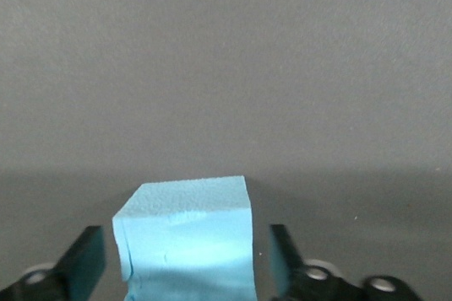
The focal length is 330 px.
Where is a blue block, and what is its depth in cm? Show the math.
Location: (183, 232)
Endpoints: (120, 258), (252, 249)
Span in pixels = √((252 - 120)² + (258 - 249)²) = 132 px
Actual span ≈ 5.9 cm
Depth = focal length × actual span / span in pixels = 330 × 5.9 / 132 = 14.8 cm
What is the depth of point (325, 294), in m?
0.099
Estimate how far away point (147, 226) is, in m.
0.143
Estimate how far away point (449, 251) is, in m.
0.193
